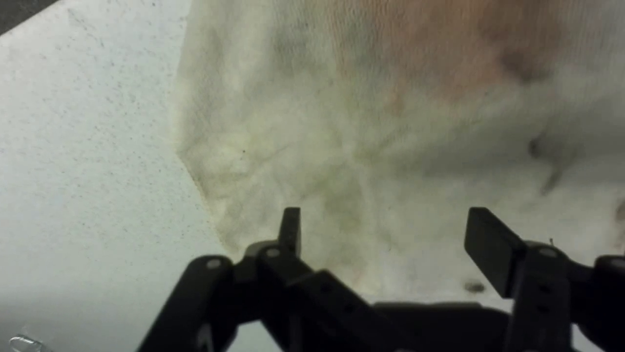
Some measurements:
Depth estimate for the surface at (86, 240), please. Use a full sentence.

Along the camera's viewing axis, the surface at (86, 240) is 370 millimetres out.

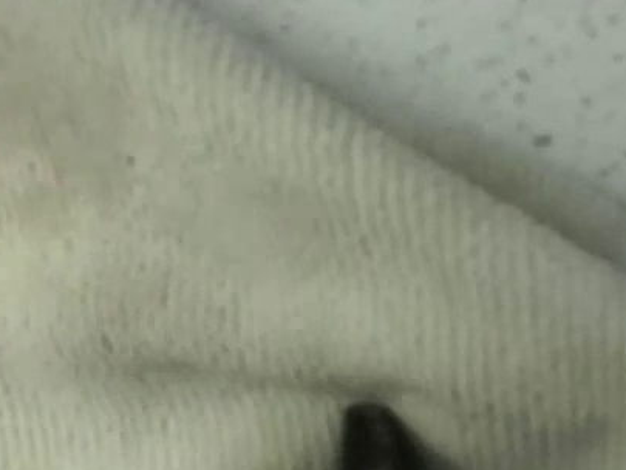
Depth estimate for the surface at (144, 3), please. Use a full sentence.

Along the camera's viewing axis, the surface at (144, 3) is 160 millimetres out.

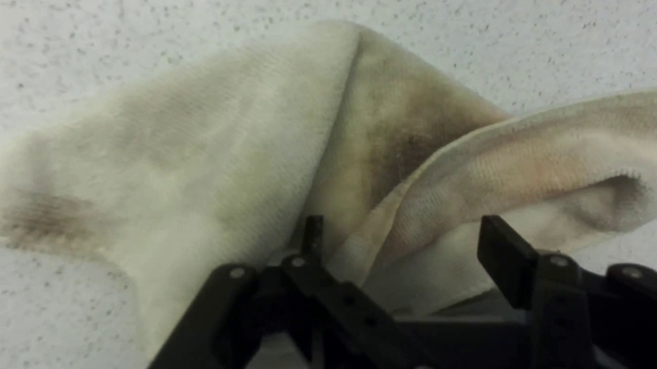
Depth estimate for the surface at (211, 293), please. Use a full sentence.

Along the camera's viewing axis, the surface at (211, 293) is 104 millimetres out.

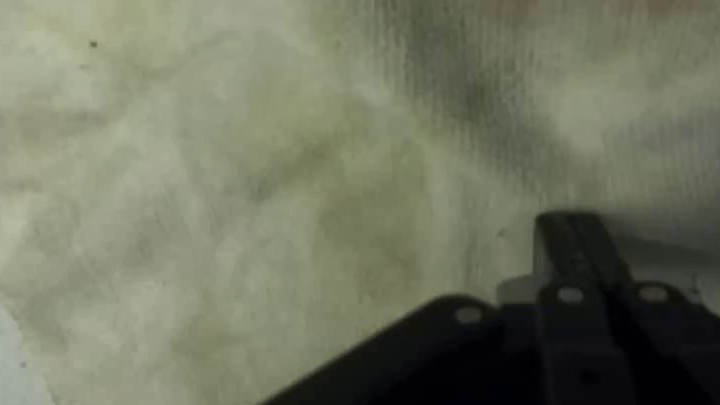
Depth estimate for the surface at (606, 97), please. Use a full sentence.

Along the camera's viewing axis, the surface at (606, 97) is 152 millimetres out.

